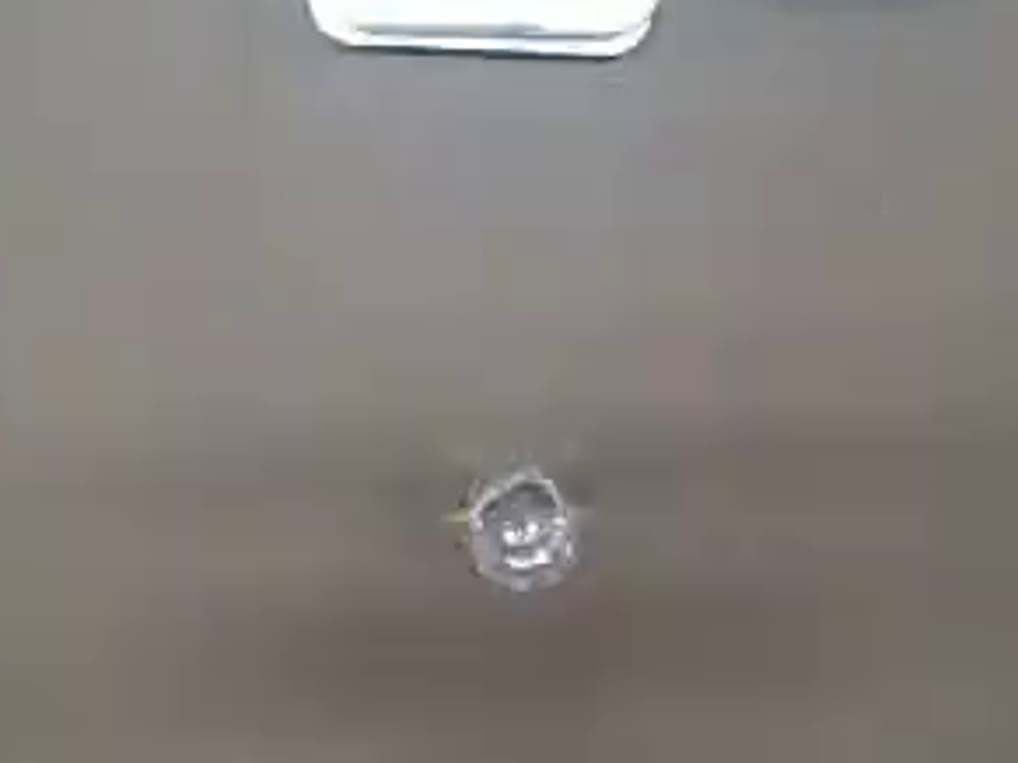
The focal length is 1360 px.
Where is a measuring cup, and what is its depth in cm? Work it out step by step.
Location: (522, 533)
Edges: (494, 478), (549, 587)
Size in pixels = √((549 - 494)² + (587 - 478)²) = 122 px
Physical size ≈ 5.8 cm
Depth = focal length × physical size / size in pixels = 1360 × 5.8 / 122 = 64.7 cm
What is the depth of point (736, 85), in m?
0.611
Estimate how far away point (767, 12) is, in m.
0.604
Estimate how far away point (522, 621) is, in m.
0.657
